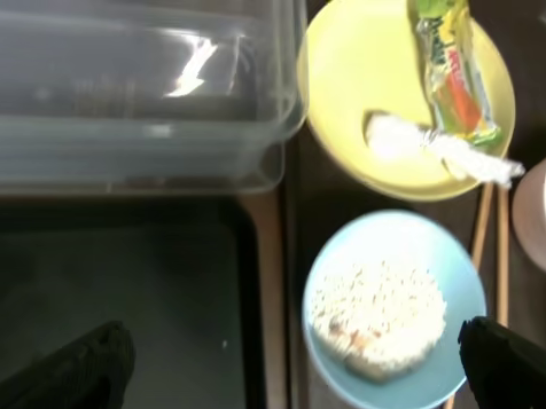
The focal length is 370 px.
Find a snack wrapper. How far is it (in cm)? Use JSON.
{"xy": [453, 81], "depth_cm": 30.5}
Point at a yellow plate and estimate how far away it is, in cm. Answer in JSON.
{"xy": [361, 44], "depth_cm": 31.0}
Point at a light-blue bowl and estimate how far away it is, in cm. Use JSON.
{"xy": [397, 230], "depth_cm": 25.8}
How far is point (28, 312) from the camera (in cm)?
22.5
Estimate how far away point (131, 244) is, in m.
0.24
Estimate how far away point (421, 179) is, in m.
0.30
